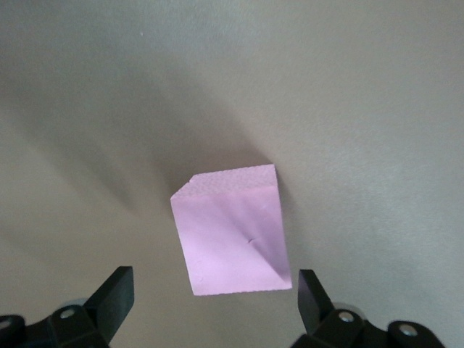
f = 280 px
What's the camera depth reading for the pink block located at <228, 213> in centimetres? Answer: 15.1 centimetres.
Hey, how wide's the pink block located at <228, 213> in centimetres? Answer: 5.7 centimetres.
